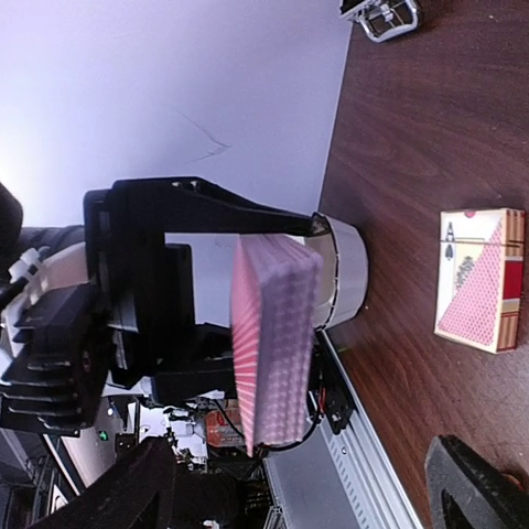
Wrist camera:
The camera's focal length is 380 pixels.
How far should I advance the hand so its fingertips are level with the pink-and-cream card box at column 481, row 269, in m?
about 0.139 meters

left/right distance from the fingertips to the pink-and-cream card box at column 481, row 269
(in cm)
right: 11.9 centimeters

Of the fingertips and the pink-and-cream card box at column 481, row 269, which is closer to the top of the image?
the pink-and-cream card box at column 481, row 269

